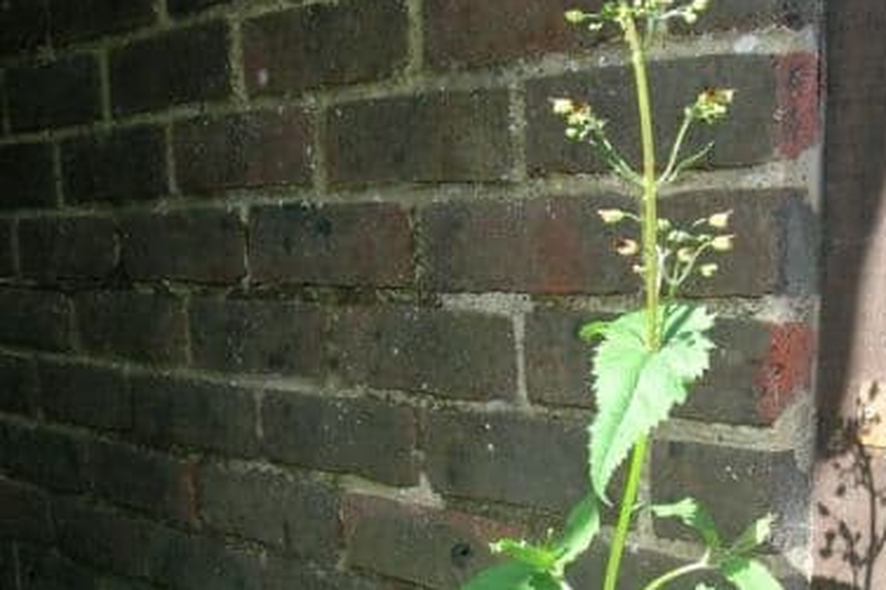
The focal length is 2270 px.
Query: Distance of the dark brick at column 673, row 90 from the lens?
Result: ~131.2 centimetres
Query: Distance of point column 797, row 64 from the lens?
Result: ~126.8 centimetres
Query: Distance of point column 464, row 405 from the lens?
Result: ~151.1 centimetres
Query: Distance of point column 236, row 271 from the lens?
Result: ~171.6 centimetres
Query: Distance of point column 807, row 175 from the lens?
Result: ~129.3 centimetres
